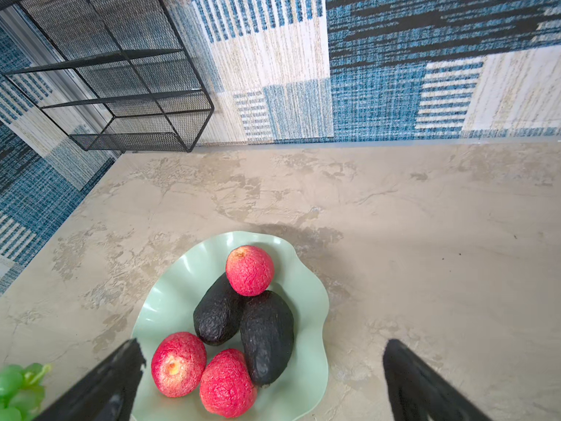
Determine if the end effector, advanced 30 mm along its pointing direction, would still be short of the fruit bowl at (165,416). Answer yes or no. yes
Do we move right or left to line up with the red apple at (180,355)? left
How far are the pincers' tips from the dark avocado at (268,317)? about 18.2 cm
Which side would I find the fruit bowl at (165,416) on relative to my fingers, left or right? left
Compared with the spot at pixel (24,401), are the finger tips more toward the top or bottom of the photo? top
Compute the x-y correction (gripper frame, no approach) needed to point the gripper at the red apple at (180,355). left by 8.4 cm and down by 14.8 cm
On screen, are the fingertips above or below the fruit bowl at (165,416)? above
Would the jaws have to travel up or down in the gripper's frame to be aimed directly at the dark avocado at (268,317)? down
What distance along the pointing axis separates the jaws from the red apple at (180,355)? about 10.7 cm
